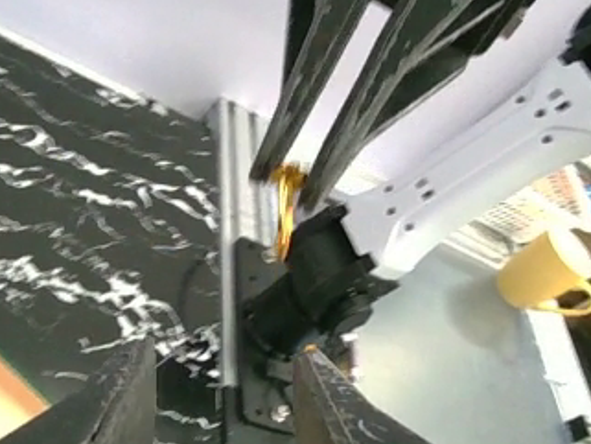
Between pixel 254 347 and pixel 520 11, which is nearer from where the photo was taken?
pixel 520 11

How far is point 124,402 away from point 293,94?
93mm

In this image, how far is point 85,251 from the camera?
1.910 ft

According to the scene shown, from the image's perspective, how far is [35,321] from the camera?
512 mm

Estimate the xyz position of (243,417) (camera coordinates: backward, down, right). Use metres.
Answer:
(-0.577, 0.160, -0.042)

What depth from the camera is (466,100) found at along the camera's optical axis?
86.3 centimetres

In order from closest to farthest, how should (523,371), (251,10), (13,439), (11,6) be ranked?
(13,439) → (11,6) → (251,10) → (523,371)

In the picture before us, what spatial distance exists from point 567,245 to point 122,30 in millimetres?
618

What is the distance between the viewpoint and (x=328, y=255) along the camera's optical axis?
0.562 meters

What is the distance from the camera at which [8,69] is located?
652 millimetres

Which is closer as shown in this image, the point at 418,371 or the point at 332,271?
the point at 332,271

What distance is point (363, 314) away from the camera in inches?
22.32

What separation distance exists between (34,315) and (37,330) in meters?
0.013

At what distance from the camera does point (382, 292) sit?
0.574m

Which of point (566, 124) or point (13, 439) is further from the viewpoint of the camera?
point (566, 124)

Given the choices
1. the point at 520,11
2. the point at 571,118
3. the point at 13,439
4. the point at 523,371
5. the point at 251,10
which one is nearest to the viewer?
the point at 13,439

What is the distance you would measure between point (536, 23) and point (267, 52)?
0.944 feet

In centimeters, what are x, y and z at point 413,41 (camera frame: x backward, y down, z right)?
(-16.5, -4.0, 2.6)

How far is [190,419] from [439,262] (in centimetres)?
48.7

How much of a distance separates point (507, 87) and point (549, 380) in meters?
0.381

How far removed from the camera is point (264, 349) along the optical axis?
2.054 ft

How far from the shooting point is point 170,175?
2.327 feet

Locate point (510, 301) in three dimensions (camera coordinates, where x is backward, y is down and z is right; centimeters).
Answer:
(-100.1, 11.0, 29.3)
